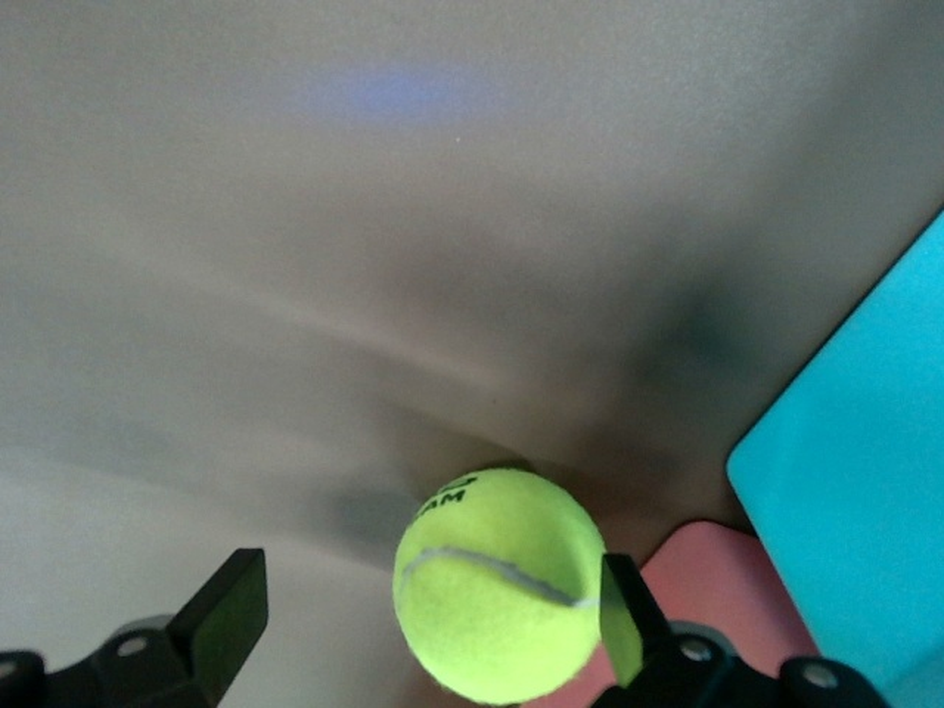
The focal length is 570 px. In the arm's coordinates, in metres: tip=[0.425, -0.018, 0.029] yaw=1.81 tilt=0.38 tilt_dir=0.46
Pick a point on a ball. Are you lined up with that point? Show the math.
Ball: pixel (502, 583)
Going straight down, the gripper lands at: (438, 564)
Offset right in the picture ≈ 0.016 m
Offset up in the picture ≈ 0.004 m
Picture right, in the arm's axes = (cos(yaw), sin(yaw)) = (cos(1.81), sin(1.81)) = (-0.237, 0.972)
Picture up, in the arm's axes = (-sin(yaw), cos(yaw)) = (-0.972, -0.237)
Move = offset right · picture right + offset up · picture up = 0.016 · (-0.237, 0.972) + 0.004 · (-0.972, -0.237) = (-0.008, 0.015) m
Goal = tip + move = (0.425, -0.018) + (-0.008, 0.015) = (0.417, -0.003) m
Distance to move = √((-0.008)² + 0.015²) = 0.017 m
Lined up (within 0.02 m)? 0.017 < 0.02, so yes
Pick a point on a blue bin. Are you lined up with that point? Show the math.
Blue bin: pixel (870, 488)
Going straight down, the gripper lands at: (438, 564)
Offset right in the picture ≈ 0.110 m
Offset up in the picture ≈ 0.031 m
Picture right, in the arm's axes = (cos(yaw), sin(yaw)) = (cos(1.81), sin(1.81)) = (-0.237, 0.972)
Picture up, in the arm's axes = (-sin(yaw), cos(yaw)) = (-0.972, -0.237)
Move = offset right · picture right + offset up · picture up = 0.110 · (-0.237, 0.972) + 0.031 · (-0.972, -0.237) = (-0.056, 0.100) m
Goal = tip + move = (0.425, -0.018) + (-0.056, 0.100) = (0.369, 0.082) m
Distance to move = √((-0.056)² + 0.100²) = 0.115 m
Lined up (within 0.02 m)? 0.115 ≥ 0.02, so no
